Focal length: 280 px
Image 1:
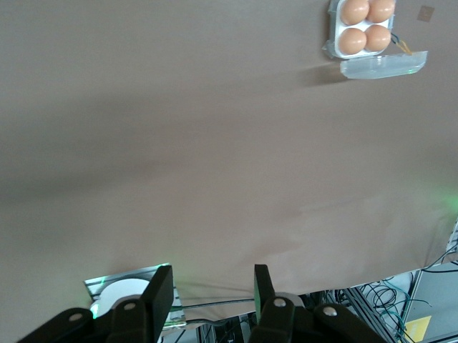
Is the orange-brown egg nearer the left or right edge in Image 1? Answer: Right.
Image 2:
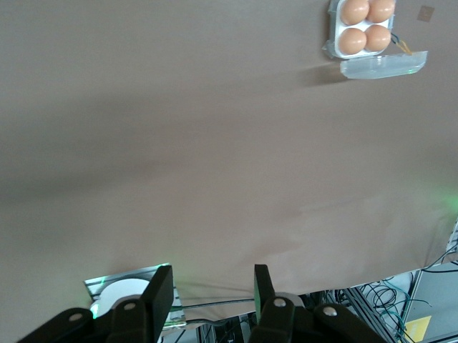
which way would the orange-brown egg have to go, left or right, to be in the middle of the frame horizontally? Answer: Left.
